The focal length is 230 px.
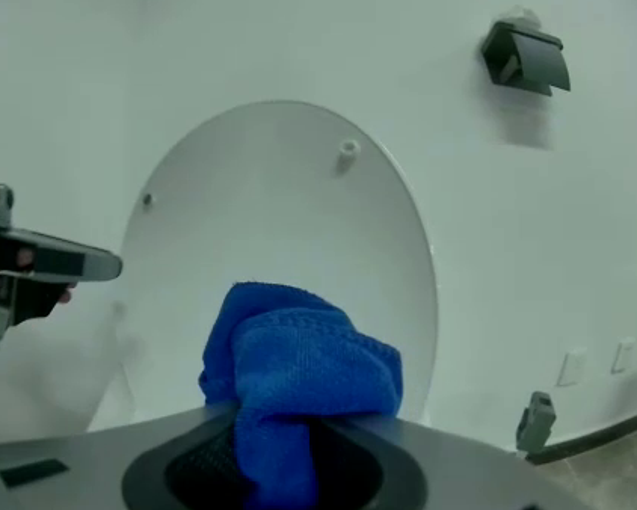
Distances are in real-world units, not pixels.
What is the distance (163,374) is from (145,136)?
0.608 m

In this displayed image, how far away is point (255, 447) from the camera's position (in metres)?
0.062

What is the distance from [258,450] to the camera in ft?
0.202

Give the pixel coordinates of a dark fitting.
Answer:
(526, 58)

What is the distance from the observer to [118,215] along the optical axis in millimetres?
441

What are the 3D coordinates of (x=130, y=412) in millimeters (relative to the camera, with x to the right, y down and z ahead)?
(-251, 213, 199)

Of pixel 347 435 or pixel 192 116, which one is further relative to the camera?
pixel 192 116

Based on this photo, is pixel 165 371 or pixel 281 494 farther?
pixel 165 371

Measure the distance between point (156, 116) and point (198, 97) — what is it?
0.135 m

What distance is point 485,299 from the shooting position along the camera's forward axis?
1.240ft

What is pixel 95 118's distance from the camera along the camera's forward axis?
0.468 m

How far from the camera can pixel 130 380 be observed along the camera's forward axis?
8.56 inches

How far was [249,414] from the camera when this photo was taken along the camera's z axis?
66 millimetres

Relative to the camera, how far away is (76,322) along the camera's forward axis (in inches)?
13.47

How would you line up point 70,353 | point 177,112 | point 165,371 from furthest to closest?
point 177,112 → point 70,353 → point 165,371

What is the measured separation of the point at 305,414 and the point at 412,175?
443 mm

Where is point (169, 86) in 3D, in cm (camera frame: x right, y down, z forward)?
(-40.6, -51.7, 51.5)

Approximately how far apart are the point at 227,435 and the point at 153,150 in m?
0.652
